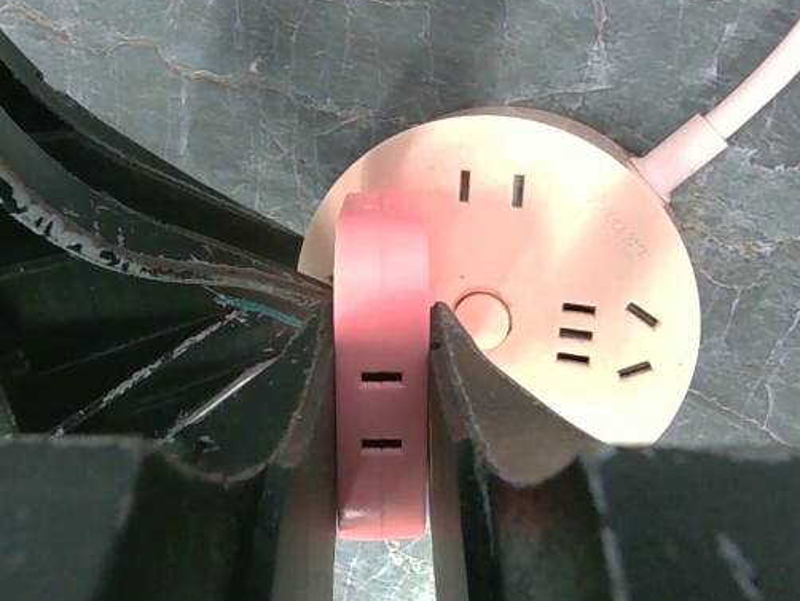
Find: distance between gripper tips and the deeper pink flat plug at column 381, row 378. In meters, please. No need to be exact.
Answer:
0.03 m.
